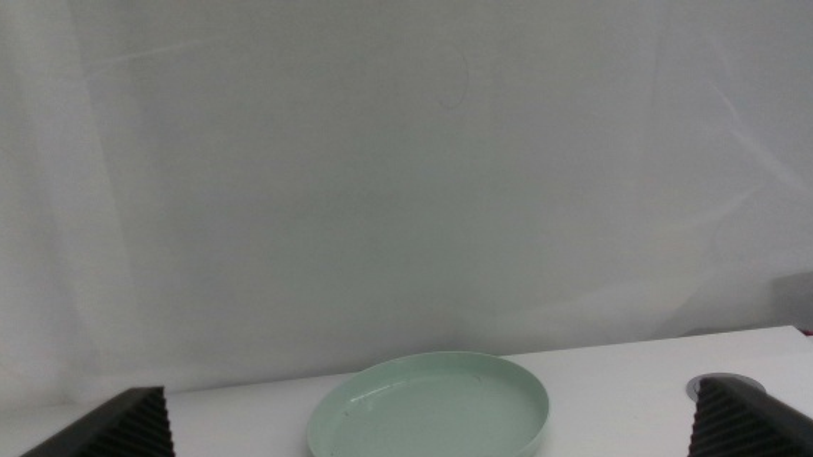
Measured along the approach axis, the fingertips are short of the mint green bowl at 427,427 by 33 centimeters.
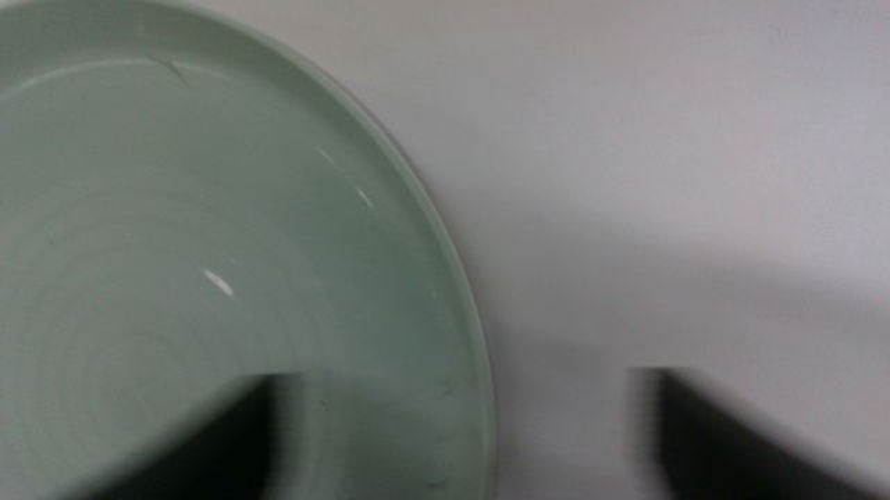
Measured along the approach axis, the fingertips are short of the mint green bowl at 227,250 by 4 centimeters.
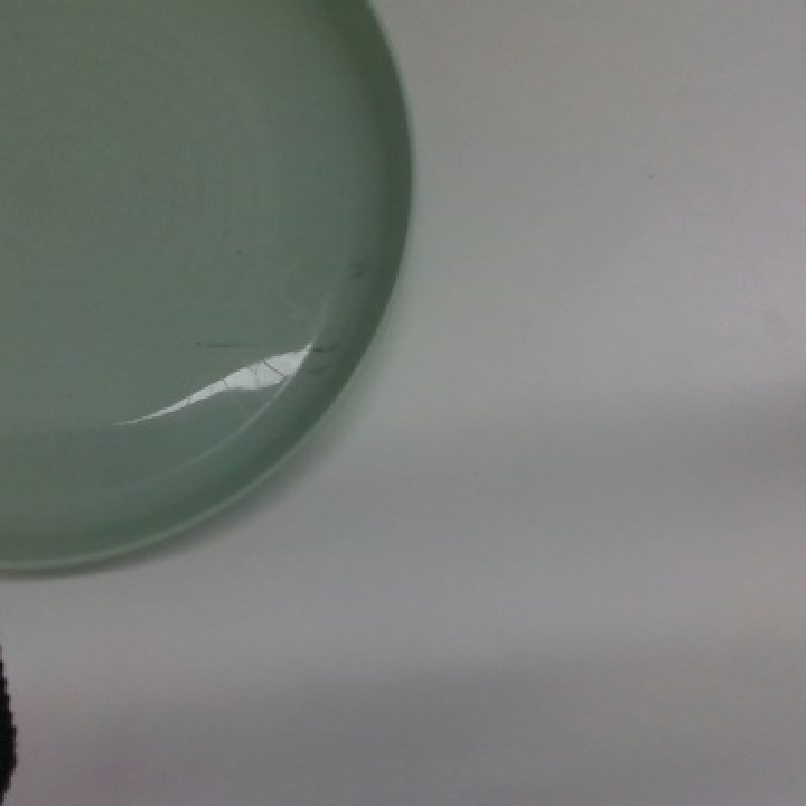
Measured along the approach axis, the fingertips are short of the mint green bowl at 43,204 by 16 centimeters.
